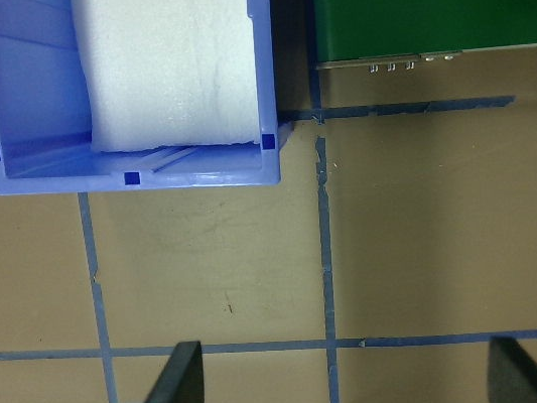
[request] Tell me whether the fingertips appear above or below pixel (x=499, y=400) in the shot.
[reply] above
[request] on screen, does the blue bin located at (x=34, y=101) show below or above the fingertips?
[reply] above
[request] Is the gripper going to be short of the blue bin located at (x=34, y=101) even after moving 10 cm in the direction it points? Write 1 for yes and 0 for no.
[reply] 1
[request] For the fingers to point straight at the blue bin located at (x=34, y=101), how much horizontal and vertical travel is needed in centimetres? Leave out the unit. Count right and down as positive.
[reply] -22.0, -9.7
